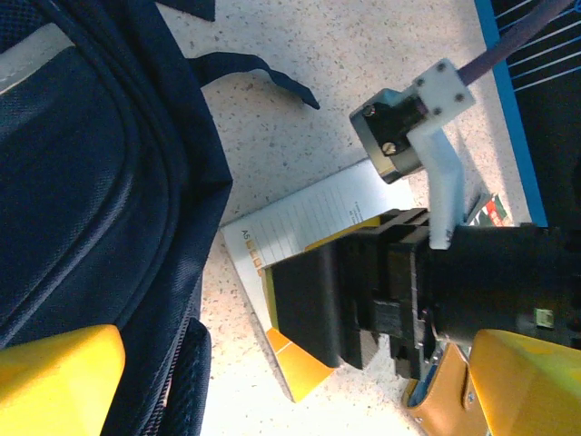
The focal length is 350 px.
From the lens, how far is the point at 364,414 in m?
0.289

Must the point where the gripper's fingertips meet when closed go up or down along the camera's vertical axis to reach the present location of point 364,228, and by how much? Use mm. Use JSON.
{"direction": "up", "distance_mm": 29}

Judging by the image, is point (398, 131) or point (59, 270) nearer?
point (59, 270)

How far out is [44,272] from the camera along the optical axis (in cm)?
12.3

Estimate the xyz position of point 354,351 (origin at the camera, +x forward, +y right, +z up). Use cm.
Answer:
(16.1, 2.9, -6.1)

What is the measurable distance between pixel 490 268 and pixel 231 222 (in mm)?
155

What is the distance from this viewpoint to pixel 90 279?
0.442ft

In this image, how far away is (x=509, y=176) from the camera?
0.482 metres

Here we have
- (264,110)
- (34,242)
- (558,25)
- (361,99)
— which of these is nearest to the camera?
(34,242)

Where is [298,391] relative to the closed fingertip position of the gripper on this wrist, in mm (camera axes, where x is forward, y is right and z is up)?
(161, 4, -92)

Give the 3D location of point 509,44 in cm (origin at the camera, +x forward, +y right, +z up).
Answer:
(13.0, 8.2, 6.5)

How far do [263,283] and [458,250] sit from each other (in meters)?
0.097

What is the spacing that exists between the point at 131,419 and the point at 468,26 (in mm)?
542

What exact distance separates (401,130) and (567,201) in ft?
1.757

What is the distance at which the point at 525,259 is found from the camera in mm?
137

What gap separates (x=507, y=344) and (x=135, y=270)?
13.3cm

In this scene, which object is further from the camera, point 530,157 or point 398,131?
point 530,157

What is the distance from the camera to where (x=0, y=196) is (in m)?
0.118

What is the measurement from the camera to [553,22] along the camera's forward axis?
1.561ft

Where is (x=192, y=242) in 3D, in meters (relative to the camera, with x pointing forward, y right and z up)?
(0.168, -0.046, -0.012)

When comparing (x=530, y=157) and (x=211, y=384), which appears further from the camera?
(x=530, y=157)

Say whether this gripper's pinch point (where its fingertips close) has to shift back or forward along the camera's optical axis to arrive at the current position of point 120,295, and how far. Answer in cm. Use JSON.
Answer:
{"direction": "forward", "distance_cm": 5.0}

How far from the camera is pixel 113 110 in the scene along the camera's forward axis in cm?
14.2

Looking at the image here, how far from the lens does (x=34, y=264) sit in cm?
12.2

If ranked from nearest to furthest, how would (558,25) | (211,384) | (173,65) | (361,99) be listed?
(173,65) → (211,384) → (361,99) → (558,25)

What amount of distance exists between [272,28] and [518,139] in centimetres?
43.5

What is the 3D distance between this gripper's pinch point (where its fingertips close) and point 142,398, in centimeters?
8.6
